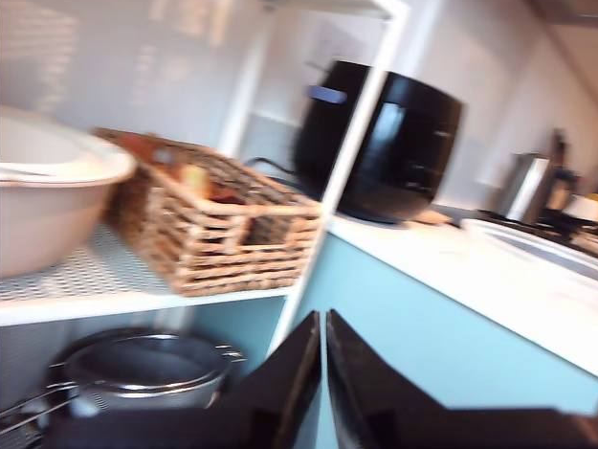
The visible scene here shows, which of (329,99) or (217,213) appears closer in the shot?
(217,213)

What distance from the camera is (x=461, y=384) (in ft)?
1.659

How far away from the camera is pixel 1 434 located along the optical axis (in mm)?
605

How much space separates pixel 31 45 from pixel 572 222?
2159mm

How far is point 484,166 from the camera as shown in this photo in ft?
6.068

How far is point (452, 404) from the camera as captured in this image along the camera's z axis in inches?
20.16

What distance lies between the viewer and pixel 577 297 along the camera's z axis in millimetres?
610

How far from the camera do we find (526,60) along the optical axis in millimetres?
1708

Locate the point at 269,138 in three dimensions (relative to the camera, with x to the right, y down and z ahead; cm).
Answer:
(-5.8, -16.9, 85.4)

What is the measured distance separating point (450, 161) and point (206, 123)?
1.369 ft

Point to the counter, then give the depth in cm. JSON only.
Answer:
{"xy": [474, 272], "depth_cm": 57.8}

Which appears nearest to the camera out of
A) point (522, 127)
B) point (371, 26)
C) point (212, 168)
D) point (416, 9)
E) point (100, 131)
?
point (100, 131)

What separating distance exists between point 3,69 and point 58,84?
6.3 cm

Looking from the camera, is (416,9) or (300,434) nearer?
(300,434)

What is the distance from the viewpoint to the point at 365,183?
65.1 cm

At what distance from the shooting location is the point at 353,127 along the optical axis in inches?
21.52

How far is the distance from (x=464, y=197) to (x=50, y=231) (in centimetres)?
173.0

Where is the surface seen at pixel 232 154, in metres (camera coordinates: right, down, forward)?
(-0.113, -0.120, 0.751)

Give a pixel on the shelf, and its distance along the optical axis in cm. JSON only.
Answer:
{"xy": [111, 286], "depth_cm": 43.8}
